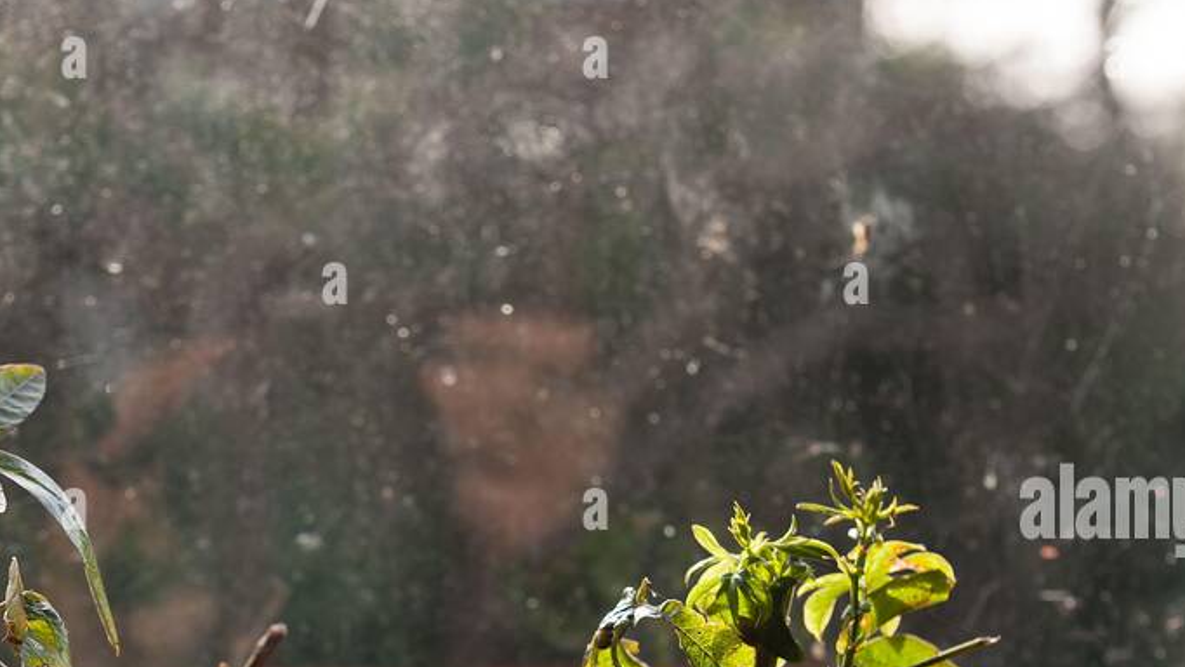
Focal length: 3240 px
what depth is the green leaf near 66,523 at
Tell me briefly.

Somewhere near 662 millimetres.

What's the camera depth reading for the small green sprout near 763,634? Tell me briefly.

About 665 millimetres from the camera.

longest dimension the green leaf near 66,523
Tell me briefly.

46 millimetres end to end.

